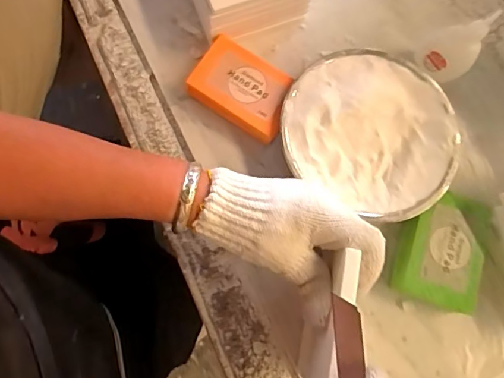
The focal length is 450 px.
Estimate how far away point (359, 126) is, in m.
0.38
